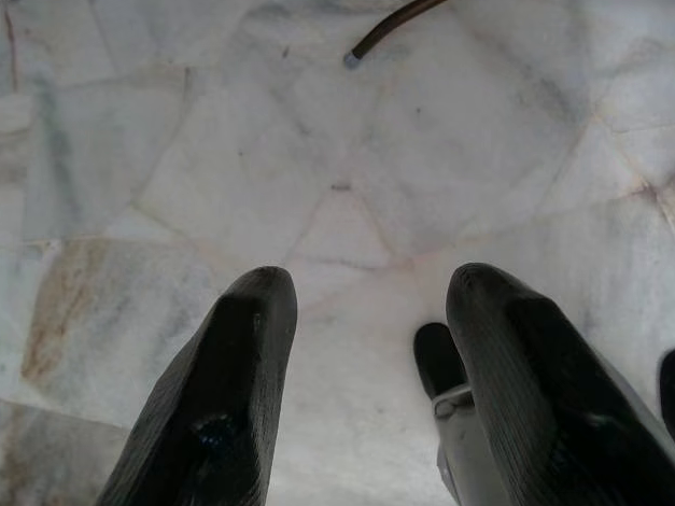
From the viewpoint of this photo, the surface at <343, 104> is 76.3 cm away.
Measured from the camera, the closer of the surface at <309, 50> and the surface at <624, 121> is the surface at <624, 121>.
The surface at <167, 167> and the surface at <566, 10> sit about 75.0 cm from each other.
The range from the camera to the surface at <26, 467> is 79.0 cm.
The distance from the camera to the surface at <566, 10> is 71.9 cm.
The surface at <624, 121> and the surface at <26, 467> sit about 116.9 cm from each other.
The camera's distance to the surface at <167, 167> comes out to 82.7 cm.
